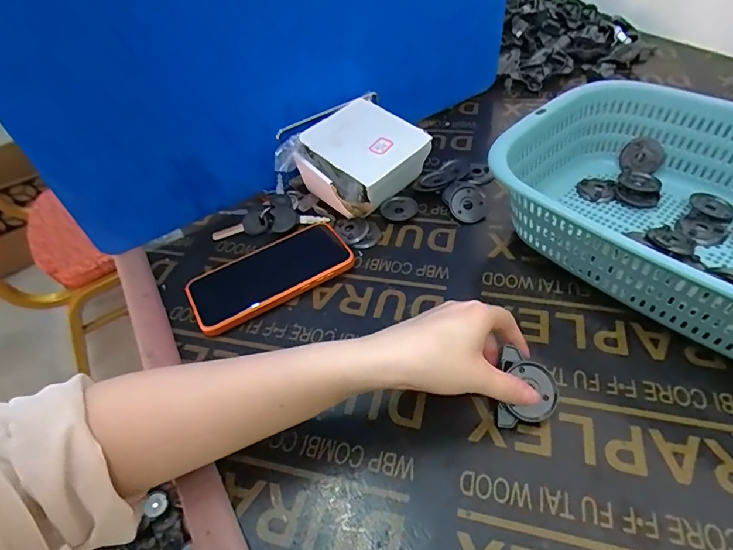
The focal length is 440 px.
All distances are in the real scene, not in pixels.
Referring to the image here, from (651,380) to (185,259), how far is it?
47.0cm

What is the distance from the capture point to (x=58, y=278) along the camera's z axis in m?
0.998

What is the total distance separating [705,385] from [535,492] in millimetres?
165

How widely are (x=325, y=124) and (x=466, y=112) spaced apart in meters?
0.257

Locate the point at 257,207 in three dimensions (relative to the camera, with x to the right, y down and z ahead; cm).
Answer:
(-13.1, -8.1, 52.4)

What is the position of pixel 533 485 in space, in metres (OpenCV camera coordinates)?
(0.116, 0.146, 0.303)

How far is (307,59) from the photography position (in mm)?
468

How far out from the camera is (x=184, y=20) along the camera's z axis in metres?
0.260

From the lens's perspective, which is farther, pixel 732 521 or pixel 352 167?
pixel 352 167

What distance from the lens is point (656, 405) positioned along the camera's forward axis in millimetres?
333

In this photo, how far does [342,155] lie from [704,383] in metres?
0.387

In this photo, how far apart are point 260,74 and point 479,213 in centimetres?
27.2

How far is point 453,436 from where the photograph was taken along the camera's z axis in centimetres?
33.3

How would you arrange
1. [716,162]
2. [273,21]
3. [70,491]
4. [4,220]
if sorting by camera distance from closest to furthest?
[70,491] < [273,21] < [716,162] < [4,220]

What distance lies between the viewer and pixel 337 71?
1.712 ft

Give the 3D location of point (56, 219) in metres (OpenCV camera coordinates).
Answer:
(-0.746, -0.133, 1.052)

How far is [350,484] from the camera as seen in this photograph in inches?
12.34

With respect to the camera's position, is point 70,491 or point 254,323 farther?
point 254,323

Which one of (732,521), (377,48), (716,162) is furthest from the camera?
(377,48)

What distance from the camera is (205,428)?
273 mm

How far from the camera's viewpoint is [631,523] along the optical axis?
11.09 inches

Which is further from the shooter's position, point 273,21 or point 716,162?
point 716,162

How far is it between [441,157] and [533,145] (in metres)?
0.153
